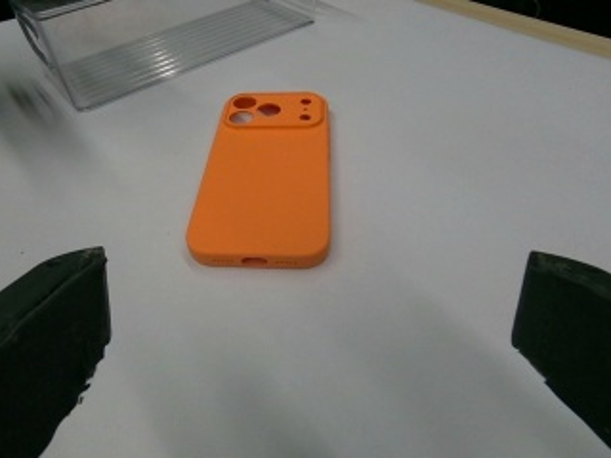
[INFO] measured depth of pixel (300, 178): 0.242 metres
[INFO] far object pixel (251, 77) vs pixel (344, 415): pixel (251, 77)
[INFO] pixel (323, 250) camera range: 0.208 metres
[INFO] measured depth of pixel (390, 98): 0.324 metres
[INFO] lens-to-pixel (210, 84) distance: 0.342 metres
